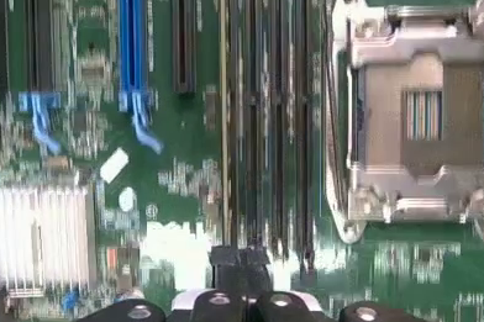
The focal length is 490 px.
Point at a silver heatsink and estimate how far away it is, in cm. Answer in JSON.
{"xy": [37, 226], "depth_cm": 20.1}
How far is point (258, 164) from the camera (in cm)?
19.9
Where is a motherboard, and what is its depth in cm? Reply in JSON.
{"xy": [240, 35], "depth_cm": 19.8}
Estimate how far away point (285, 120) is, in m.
0.198
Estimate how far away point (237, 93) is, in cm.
19.9
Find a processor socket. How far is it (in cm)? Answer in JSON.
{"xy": [424, 78], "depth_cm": 19.1}
